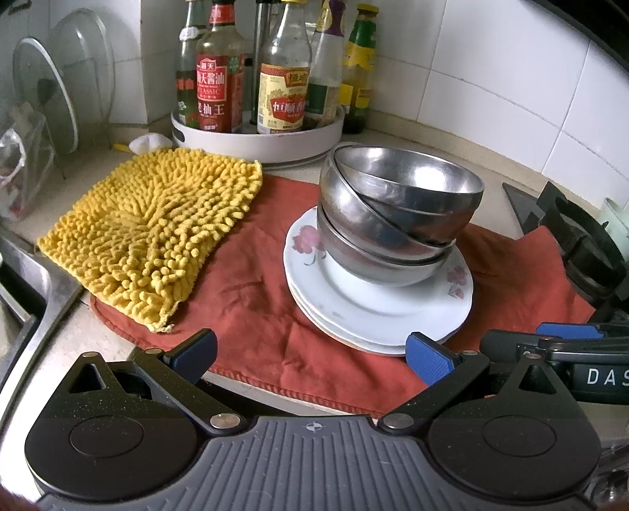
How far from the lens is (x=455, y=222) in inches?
6.82

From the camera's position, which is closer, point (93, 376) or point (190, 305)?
point (93, 376)

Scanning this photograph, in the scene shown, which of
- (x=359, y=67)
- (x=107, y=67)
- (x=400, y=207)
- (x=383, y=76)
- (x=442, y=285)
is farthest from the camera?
(x=383, y=76)

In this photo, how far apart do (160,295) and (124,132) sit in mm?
393

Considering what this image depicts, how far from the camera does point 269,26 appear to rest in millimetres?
346

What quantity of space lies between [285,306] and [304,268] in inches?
1.37

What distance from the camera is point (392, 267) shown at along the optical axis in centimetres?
19.2

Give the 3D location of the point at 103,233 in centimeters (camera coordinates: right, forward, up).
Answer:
(-23.0, 26.0, 3.4)

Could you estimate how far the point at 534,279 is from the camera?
0.946 ft

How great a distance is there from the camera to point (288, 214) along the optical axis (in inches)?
12.83

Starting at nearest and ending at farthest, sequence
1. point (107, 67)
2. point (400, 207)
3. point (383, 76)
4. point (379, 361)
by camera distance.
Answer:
point (400, 207) < point (379, 361) < point (107, 67) < point (383, 76)

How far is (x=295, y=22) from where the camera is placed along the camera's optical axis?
25.9 cm

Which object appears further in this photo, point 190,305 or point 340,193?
point 190,305

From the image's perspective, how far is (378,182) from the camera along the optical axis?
6.30 inches

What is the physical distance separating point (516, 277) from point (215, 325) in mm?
337

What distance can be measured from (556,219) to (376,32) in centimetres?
46.9

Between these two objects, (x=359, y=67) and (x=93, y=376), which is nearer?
(x=93, y=376)

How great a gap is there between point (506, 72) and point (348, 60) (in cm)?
32.3

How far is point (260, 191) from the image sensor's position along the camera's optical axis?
1.147 feet

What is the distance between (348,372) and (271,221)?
0.591ft

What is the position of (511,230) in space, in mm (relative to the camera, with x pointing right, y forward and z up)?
(309, 379, 53)

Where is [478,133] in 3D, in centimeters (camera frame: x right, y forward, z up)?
(35.1, 50.4, 27.8)

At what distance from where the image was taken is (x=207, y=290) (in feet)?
0.782
